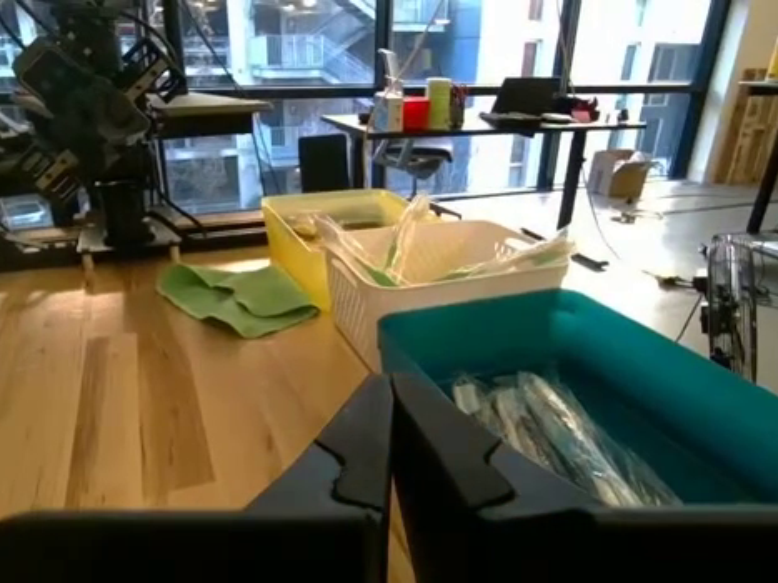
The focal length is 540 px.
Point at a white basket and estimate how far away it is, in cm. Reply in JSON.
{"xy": [455, 244], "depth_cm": 57.5}
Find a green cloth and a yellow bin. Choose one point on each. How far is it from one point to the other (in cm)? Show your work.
Green cloth: pixel (255, 300), depth ~ 57.1 cm
Yellow bin: pixel (362, 209), depth ~ 80.9 cm
Gap in the image plane ~ 18.2 cm
Depth gap = 80.9 - 57.1 = 23.8 cm
Total distance = sqrt(gap in the image plane**2 + depth gap**2) = sqrt(18.2**2 + 23.8**2) = 30.0 cm
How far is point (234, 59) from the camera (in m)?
3.478
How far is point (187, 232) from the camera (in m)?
0.759
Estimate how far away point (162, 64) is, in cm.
51.6
